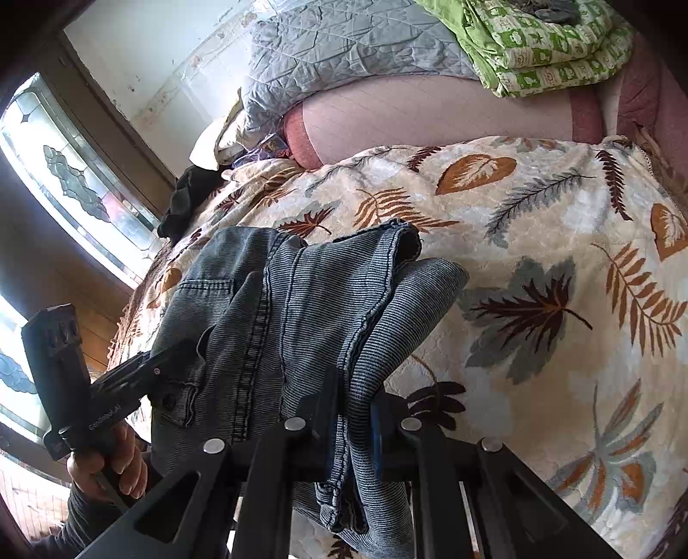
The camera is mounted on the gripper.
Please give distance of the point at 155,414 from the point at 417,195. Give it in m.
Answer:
0.432 meters
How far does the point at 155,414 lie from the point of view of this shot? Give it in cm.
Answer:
16.1 centimeters
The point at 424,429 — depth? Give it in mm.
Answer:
77 millimeters
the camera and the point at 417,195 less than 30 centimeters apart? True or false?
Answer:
false
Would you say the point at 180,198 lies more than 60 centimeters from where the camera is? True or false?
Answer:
true
